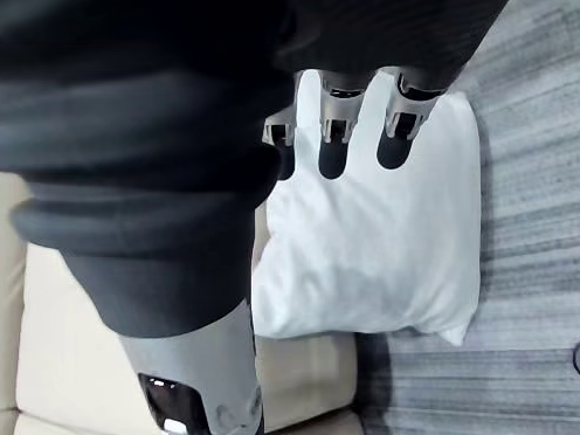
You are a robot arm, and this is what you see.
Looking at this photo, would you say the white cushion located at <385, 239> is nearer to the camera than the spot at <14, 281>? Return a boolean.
true
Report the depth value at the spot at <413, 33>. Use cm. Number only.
7.0
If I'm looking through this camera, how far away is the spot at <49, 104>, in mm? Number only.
46
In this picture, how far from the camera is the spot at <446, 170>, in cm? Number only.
54.3
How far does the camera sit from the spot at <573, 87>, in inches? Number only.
20.0
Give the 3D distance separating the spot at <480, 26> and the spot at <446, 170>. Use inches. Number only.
20.2
